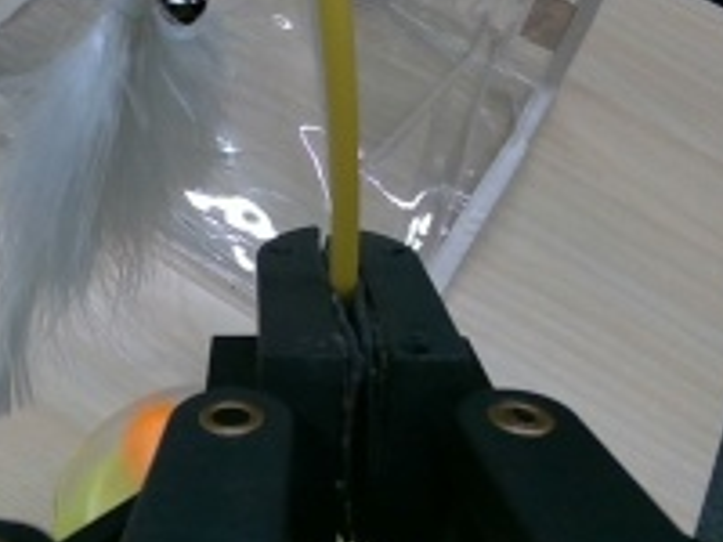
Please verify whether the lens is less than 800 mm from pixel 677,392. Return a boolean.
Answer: true
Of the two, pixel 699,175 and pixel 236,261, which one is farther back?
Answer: pixel 699,175
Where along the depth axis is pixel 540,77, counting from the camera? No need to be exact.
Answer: 401 mm
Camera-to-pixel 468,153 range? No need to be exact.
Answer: 373 mm
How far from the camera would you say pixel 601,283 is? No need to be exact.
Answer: 360 mm
